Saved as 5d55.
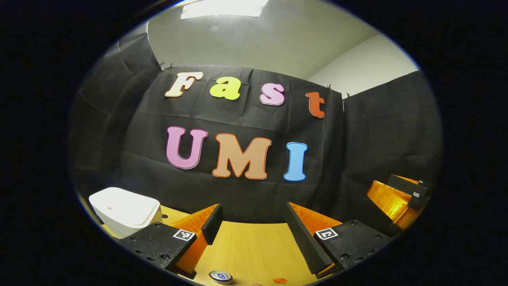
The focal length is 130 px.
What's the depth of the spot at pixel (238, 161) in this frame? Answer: ~0.760 m
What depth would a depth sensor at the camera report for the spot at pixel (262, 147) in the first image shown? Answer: ~0.774 m
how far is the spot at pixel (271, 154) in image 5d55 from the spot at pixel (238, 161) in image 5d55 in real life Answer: ~0.213 m
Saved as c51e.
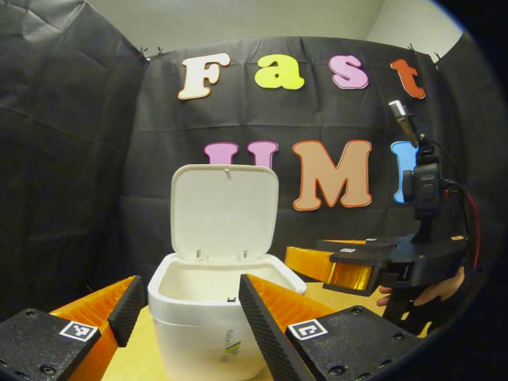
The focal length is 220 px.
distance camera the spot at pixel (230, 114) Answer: ~0.916 m
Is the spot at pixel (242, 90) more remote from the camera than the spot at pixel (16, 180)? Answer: Yes
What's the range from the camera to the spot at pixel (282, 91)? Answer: ~0.881 m
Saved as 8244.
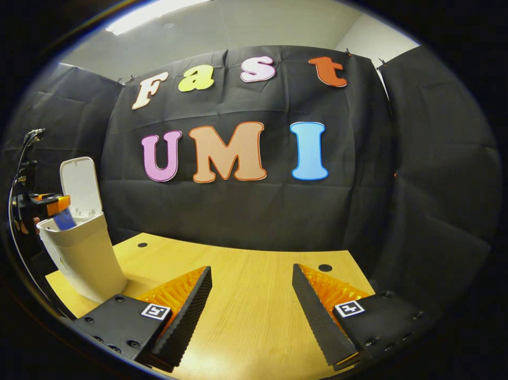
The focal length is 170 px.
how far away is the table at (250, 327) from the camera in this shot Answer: ~0.261 m
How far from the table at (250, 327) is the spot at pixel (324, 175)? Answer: ~0.698 m
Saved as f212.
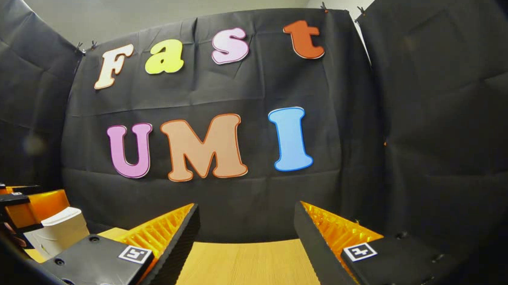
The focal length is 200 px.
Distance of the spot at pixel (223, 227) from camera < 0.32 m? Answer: No
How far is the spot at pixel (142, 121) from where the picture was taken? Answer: ~0.858 m
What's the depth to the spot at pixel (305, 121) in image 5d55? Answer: ~0.815 m
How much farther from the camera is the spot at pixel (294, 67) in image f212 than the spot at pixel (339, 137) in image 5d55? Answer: 0.118 m
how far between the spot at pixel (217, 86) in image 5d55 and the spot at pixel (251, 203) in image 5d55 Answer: ~0.967 m
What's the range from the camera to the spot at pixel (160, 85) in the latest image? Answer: ~0.889 m
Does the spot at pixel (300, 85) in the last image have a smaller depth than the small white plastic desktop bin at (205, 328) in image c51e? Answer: No
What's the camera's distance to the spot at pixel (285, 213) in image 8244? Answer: ~0.763 m
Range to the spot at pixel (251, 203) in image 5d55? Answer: ~0.742 m
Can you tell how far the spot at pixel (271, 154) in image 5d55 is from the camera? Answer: ~0.784 m
